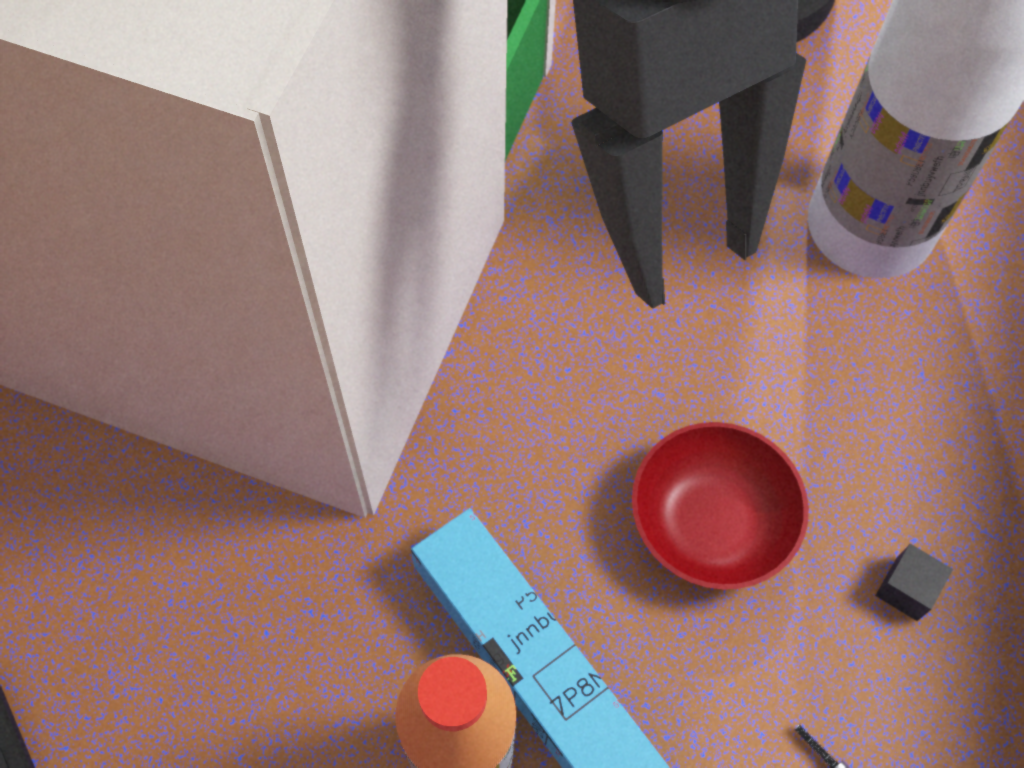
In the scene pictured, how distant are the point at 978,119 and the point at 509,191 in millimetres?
315

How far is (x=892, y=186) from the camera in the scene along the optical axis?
76.0cm

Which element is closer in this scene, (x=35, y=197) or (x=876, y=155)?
(x=35, y=197)

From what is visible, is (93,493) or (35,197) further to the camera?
(93,493)

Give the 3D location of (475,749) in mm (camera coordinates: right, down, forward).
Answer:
(-17, 167, 578)

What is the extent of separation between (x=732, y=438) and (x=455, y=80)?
287 mm

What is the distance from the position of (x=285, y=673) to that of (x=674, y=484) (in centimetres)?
25.8

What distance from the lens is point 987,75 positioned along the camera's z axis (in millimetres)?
658

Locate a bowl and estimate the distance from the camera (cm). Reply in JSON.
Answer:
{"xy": [720, 505], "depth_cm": 77.6}

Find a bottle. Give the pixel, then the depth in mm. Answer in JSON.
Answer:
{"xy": [456, 715], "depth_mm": 548}

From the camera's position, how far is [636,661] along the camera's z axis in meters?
0.739

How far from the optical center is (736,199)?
59.0 cm

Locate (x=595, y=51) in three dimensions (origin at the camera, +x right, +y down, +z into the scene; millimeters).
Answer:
(33, -131, 500)

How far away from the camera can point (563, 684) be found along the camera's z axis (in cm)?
69.6

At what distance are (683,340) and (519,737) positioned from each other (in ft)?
0.903

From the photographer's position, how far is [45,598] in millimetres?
750

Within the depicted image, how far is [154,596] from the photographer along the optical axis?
2.467 feet

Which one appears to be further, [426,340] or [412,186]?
[426,340]

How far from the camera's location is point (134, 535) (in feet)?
2.518
